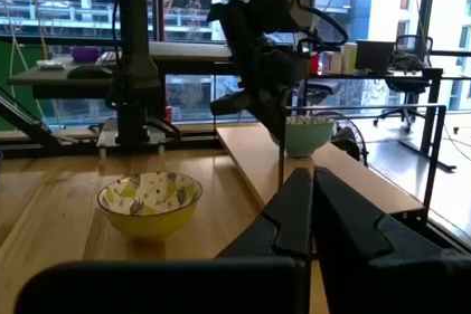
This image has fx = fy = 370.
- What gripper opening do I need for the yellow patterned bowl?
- 110 mm
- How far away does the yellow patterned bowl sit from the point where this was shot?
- 480 mm
